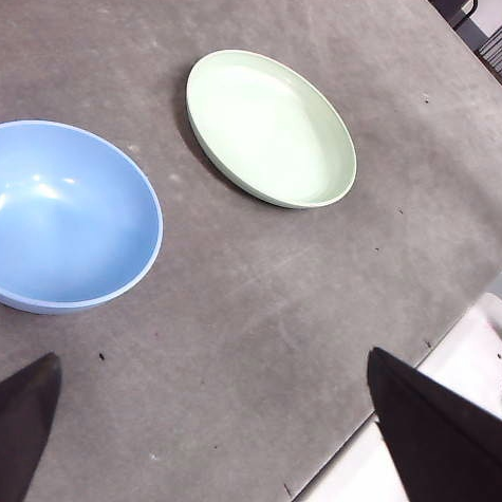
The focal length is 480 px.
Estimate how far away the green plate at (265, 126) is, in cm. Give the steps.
Real size ~ 19.9 cm
Opposite edges: (199, 60), (338, 199)
Apparent size = sqrt((338 - 199)**2 + (199 - 60)**2) = 197 px
Distance = focal length * real size / apparent size = 480 * 19.9 / 197 = 48.5 cm
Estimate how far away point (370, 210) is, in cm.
53.8
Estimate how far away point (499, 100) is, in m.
0.864
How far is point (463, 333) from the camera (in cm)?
49.8
